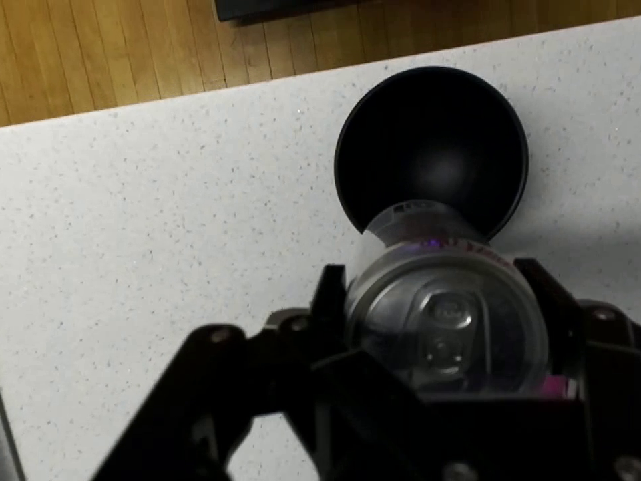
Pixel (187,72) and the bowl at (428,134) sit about 104.6 centimeters from each other.
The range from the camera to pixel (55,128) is 39.4 centimeters.
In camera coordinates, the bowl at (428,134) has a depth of 34.8 centimeters.
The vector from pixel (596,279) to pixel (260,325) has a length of 26.7 centimeters.
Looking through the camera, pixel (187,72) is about 124.6 centimeters away.
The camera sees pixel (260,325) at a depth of 40.5 centimeters.
